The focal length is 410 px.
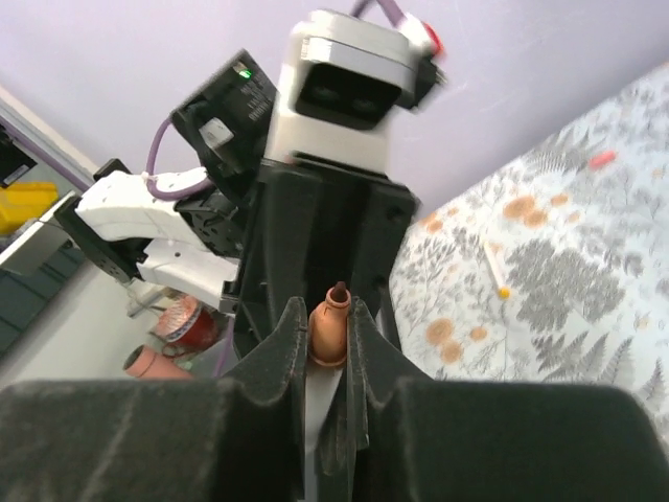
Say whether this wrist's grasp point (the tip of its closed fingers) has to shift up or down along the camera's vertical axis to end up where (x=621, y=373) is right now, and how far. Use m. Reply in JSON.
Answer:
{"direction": "down", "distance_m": 0.085}

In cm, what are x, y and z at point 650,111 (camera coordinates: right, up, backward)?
(42.6, 19.4, -54.7)

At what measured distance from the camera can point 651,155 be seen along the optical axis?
496 mm

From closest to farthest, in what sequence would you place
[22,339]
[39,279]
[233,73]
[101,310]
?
[233,73] < [22,339] < [39,279] < [101,310]

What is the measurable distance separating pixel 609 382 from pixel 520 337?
3.89 inches

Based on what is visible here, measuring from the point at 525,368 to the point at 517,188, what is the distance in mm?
305

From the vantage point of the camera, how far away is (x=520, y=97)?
2.144 ft

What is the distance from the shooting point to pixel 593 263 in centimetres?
44.8

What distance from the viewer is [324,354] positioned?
12.7 centimetres

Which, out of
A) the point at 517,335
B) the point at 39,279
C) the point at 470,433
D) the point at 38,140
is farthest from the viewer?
the point at 39,279

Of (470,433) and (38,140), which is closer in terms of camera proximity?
(470,433)

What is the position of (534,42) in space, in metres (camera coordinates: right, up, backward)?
(0.300, 0.320, -0.610)

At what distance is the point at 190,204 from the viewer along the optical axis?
1.086 ft

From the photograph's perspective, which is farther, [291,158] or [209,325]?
[209,325]

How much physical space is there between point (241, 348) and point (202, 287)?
0.935ft

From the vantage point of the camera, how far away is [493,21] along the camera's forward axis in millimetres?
594

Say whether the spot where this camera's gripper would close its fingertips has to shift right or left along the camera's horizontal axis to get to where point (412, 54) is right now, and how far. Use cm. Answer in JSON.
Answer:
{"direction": "right", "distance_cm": 3.2}

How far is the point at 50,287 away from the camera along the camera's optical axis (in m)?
2.320

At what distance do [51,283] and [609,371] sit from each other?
2.723m

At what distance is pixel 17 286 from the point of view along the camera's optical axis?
2.163m

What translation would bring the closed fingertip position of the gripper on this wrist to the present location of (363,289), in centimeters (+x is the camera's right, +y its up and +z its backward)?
(1.4, 0.4, -3.6)

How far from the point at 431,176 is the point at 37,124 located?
65.1 centimetres

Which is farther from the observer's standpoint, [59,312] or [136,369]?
[59,312]

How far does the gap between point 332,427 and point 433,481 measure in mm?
144

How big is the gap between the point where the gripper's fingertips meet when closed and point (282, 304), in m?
0.032

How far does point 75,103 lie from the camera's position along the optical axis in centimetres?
64.7

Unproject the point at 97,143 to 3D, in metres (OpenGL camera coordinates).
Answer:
(-0.399, 0.188, -0.685)
